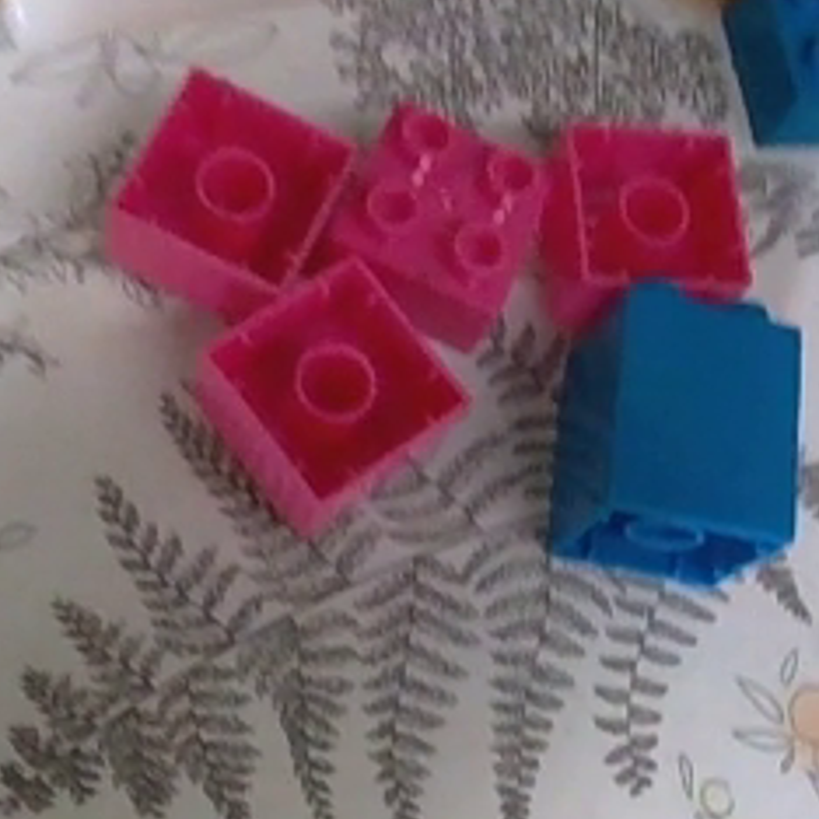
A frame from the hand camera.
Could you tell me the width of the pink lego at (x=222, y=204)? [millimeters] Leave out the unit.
32
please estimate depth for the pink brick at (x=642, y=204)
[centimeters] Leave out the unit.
24.5
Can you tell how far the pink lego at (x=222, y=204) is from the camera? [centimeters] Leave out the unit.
23.0
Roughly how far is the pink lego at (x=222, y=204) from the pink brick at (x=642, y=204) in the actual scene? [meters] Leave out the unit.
0.075
